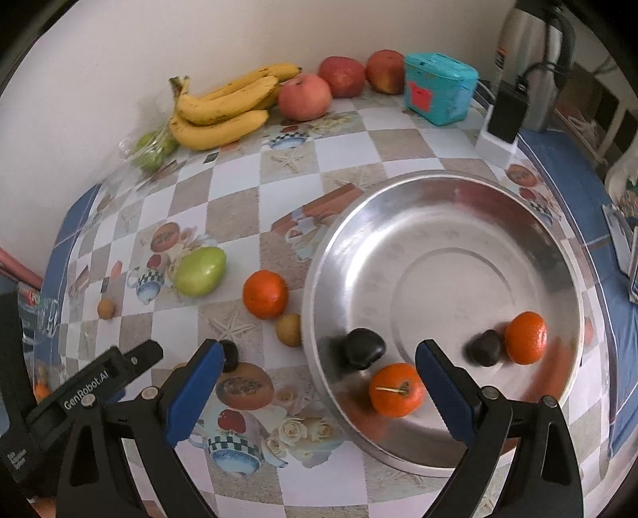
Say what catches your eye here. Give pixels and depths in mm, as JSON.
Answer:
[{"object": "teal box", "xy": [438, 87], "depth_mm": 199}, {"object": "brown fruit", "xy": [289, 329], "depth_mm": 166}, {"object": "dark fruit", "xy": [229, 355], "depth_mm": 172}, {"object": "steel bowl", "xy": [319, 279], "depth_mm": 168}]

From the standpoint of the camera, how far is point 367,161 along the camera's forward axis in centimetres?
23.9

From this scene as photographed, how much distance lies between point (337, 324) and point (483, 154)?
261 millimetres

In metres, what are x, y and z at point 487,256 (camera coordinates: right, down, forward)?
(0.150, -0.016, 0.178)

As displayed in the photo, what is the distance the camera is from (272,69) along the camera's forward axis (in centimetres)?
26.3

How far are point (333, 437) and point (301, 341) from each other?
0.078 m

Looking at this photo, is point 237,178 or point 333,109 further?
point 333,109

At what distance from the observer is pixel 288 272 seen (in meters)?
0.208

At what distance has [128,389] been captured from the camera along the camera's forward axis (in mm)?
189

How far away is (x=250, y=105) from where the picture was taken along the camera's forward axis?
270 mm

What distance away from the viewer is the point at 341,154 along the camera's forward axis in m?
0.249

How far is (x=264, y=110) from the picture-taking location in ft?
0.929

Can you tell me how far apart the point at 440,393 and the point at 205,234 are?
25.2 centimetres

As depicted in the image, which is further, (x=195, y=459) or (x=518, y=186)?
(x=518, y=186)

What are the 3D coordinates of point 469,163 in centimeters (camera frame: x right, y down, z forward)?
(17.3, -12.6, 22.0)

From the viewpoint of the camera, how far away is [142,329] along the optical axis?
216mm

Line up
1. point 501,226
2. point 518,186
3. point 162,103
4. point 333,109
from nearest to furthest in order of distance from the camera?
point 501,226, point 518,186, point 333,109, point 162,103

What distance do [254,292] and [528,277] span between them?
23.7cm
